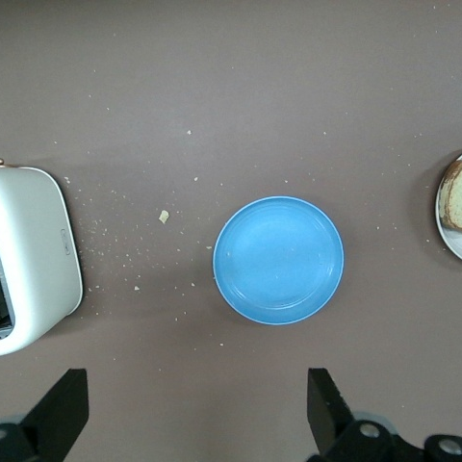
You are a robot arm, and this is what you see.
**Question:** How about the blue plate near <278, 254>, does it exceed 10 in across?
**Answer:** No

